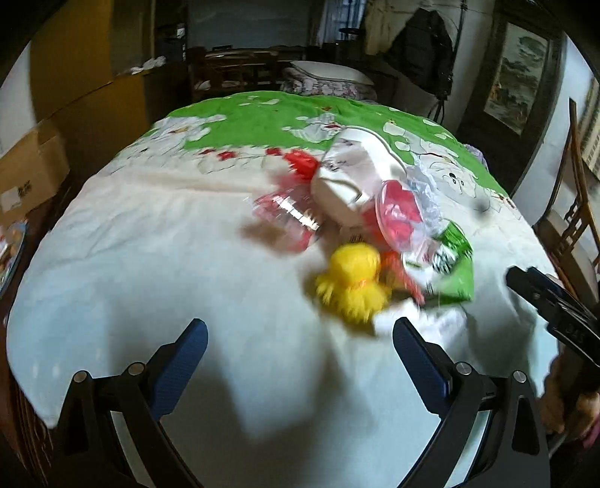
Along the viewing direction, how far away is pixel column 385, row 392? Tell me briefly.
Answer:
13.2 centimeters or so.
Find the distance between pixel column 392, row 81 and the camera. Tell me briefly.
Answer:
I'd say 167.3 centimeters.
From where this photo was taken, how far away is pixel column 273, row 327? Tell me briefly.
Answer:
15.8 centimeters or so.
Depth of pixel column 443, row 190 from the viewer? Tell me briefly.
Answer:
31.2 centimeters from the camera.
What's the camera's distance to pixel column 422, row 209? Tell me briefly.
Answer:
It's 18.0 centimeters away.
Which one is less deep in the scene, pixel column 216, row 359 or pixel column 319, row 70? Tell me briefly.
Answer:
Pretty sure it's pixel column 216, row 359.
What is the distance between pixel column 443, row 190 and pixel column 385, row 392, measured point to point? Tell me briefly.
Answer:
~31.7 centimeters
